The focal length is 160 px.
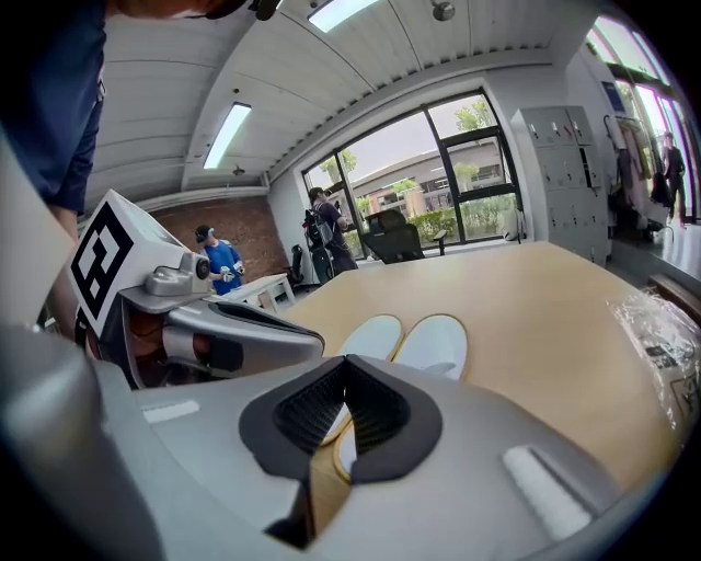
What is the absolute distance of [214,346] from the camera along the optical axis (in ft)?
0.266

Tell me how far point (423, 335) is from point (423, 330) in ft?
0.044

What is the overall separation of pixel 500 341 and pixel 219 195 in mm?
4001

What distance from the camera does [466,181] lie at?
1.844m

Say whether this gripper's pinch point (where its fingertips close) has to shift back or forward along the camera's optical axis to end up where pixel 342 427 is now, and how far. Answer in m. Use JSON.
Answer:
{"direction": "forward", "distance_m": 0.058}

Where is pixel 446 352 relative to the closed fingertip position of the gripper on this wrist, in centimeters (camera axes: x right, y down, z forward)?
(14.0, 5.3, 10.0)

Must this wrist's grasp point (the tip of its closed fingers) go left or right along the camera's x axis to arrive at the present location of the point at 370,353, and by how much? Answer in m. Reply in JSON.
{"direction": "right", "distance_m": 0.038}

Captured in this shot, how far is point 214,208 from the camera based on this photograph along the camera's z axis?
2585mm

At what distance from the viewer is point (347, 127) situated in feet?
6.715

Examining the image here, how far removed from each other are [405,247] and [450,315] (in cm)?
102.1

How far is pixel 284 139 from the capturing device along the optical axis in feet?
7.158

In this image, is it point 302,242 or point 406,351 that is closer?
point 406,351

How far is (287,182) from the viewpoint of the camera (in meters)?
3.048

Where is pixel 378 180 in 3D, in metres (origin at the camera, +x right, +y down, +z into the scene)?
(0.420, -1.612, 2.483)

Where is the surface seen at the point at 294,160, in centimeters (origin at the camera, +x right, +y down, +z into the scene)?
(-111.5, -223.4, 266.7)

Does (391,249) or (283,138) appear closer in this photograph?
(391,249)

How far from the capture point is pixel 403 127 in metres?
1.935

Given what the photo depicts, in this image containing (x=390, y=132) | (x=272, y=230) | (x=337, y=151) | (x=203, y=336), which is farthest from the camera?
(x=272, y=230)

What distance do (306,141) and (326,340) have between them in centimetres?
332.0

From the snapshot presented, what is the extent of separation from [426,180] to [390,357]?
104.59 inches

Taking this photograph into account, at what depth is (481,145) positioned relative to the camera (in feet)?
5.035

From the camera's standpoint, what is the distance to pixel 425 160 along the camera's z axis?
2010 millimetres

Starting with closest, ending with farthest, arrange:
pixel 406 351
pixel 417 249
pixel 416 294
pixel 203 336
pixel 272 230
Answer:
pixel 203 336 < pixel 406 351 < pixel 416 294 < pixel 417 249 < pixel 272 230

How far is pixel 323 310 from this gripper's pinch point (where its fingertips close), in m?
0.439

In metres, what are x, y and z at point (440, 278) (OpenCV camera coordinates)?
(0.276, 0.002, 0.485)

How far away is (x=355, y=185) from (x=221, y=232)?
9.022 feet

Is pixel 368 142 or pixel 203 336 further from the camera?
pixel 368 142
